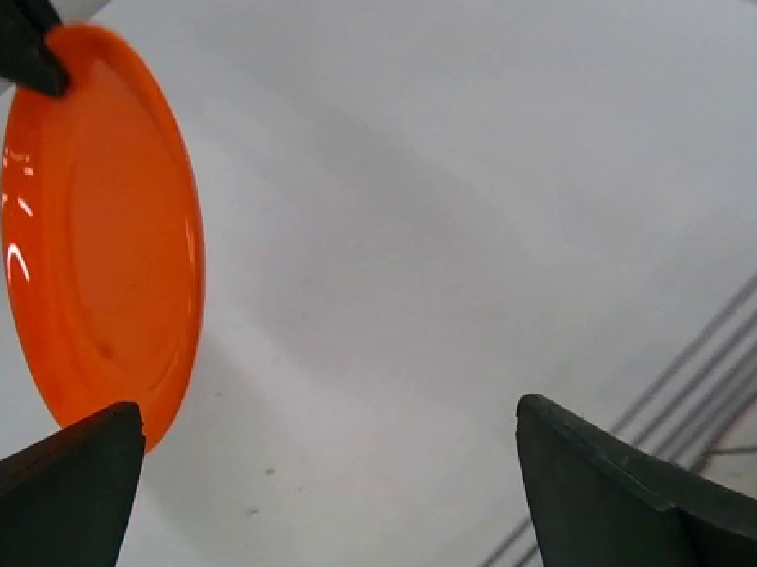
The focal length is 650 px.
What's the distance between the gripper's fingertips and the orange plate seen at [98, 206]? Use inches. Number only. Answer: 5.5
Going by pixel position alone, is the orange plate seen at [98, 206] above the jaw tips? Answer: yes
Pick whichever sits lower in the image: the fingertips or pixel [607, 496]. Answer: pixel [607, 496]
